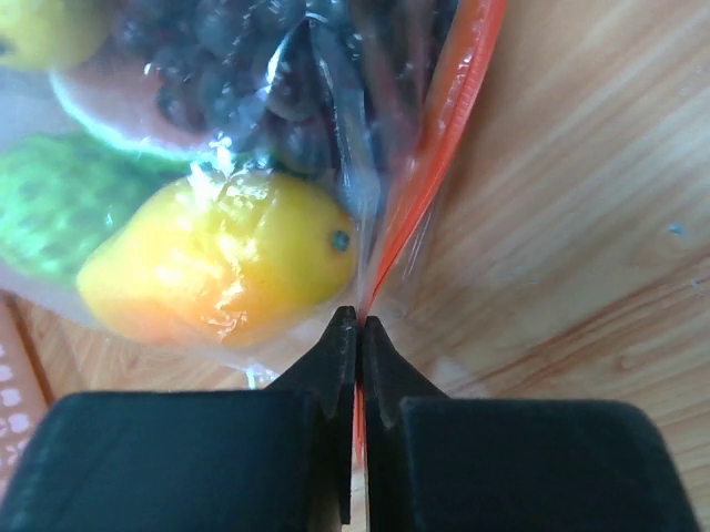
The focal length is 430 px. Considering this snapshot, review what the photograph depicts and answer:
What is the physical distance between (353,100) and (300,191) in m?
0.032

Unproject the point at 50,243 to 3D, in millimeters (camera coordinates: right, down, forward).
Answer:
(-125, -11, 172)

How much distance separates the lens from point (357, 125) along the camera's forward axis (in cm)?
13.1

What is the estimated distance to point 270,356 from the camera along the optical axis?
19.9cm

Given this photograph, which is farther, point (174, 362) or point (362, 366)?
point (174, 362)

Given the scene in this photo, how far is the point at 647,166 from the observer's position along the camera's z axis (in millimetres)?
112

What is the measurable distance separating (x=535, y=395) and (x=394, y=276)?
61 millimetres

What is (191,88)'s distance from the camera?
0.136 meters

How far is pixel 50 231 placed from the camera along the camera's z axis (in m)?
0.171

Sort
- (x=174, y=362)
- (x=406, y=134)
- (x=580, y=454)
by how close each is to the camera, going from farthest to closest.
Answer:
(x=174, y=362), (x=406, y=134), (x=580, y=454)

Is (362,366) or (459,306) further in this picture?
(459,306)

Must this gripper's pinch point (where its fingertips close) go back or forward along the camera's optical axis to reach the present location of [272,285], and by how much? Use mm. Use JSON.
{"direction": "back", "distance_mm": 19}

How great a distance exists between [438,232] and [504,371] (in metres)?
0.050

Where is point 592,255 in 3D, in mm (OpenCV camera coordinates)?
(65, -4, 121)

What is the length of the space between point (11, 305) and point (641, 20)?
0.481 m

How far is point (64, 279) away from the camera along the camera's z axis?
17.6cm

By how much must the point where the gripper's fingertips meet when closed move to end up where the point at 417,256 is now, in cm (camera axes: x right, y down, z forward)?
(2.0, -2.3, 0.3)

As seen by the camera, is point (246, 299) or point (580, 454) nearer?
point (580, 454)

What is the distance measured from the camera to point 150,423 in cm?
3.3

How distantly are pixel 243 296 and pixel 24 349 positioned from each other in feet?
1.122

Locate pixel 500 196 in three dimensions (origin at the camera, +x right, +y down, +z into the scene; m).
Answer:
(0.043, -0.023, 0.134)

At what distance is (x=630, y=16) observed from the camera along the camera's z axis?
0.111 metres

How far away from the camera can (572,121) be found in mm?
121

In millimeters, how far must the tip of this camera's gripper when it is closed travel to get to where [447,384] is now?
37

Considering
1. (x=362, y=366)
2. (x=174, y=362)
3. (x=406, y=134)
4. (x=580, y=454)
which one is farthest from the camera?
(x=174, y=362)

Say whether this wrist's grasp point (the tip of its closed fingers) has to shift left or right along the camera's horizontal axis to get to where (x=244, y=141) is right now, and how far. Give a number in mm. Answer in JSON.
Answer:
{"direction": "left", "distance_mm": 35}

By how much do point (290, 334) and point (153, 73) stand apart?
111 mm
